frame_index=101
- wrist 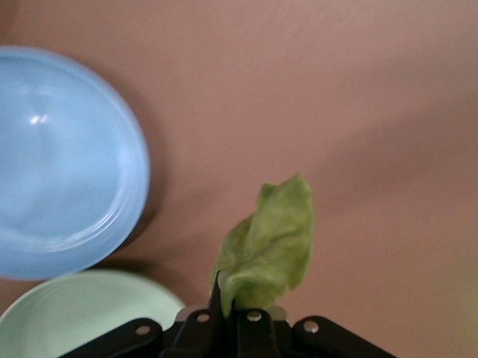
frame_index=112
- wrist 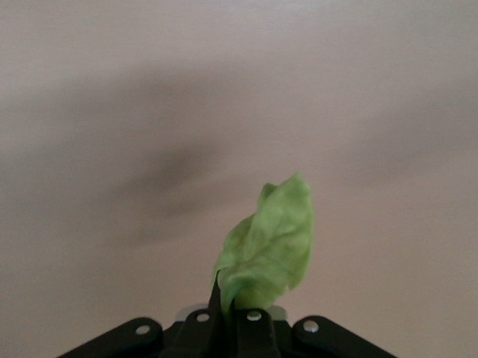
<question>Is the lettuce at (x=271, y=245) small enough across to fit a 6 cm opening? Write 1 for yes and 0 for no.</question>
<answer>1</answer>
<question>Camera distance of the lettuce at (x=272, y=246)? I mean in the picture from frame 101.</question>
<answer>Estimated at 14.4 cm.</answer>
